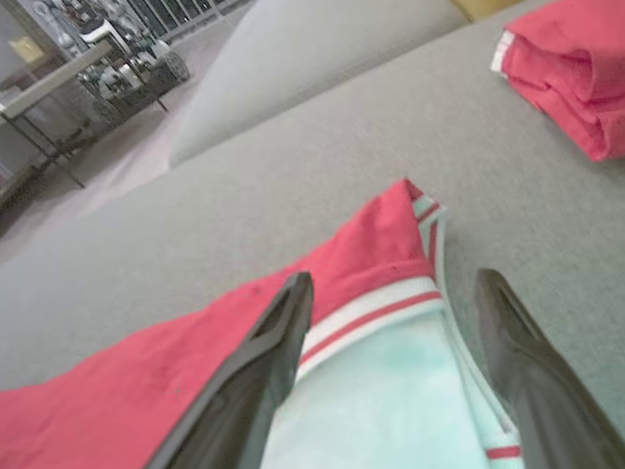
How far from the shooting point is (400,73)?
374mm

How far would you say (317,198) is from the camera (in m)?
0.281

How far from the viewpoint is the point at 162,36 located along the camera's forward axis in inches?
163.05

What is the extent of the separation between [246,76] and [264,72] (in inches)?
1.63

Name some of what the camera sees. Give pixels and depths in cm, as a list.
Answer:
- red garment (372, 411): 14.8 cm

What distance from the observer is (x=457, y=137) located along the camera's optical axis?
0.250 metres

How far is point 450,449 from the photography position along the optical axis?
0.424ft

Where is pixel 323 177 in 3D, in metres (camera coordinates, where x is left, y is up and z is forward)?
(-0.009, 0.041, 0.298)

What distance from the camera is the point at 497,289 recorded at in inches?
3.58

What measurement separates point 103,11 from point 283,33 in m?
2.593

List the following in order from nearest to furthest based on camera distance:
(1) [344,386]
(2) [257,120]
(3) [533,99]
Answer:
(1) [344,386] → (3) [533,99] → (2) [257,120]

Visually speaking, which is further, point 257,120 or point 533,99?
point 257,120

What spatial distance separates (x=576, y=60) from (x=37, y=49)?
364.6 centimetres

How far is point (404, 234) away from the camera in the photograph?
17.6cm

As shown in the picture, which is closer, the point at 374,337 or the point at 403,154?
the point at 374,337

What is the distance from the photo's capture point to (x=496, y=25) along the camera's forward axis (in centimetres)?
36.2

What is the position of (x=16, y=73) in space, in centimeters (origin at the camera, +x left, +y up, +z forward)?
(183.0, 100.3, 284.7)

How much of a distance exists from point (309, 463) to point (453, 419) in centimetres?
5.6
